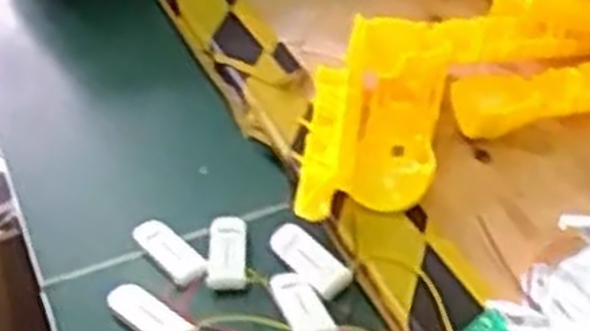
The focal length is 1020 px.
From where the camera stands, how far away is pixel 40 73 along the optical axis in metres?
0.827

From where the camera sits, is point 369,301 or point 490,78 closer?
point 369,301

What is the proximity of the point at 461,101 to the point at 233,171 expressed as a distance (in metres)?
0.148

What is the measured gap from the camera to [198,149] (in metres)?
0.683

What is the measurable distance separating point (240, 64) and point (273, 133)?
0.083 m

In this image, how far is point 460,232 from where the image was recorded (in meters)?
0.554

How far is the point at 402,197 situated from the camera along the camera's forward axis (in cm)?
56.6

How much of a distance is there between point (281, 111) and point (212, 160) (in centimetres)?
5.8

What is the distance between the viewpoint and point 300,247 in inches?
22.35

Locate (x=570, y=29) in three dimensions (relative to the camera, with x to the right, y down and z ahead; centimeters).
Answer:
(17.9, -8.8, 66.7)

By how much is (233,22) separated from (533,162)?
0.284 m

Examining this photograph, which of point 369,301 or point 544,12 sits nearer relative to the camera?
point 369,301

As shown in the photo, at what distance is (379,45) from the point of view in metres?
0.638

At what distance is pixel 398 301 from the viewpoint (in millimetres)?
524

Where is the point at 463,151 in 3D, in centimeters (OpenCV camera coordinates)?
(10.3, -0.9, 62.4)

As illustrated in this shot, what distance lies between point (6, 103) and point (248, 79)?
0.225 meters

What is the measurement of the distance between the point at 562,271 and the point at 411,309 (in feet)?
0.259

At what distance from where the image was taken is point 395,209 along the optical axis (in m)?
0.563

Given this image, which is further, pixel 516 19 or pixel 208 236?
pixel 516 19

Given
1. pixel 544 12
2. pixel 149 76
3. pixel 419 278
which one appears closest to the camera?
pixel 419 278

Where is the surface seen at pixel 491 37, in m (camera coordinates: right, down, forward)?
(0.127, -0.082, 0.664)

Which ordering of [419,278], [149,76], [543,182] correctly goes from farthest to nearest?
[149,76] → [543,182] → [419,278]

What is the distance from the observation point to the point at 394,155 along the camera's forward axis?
611mm
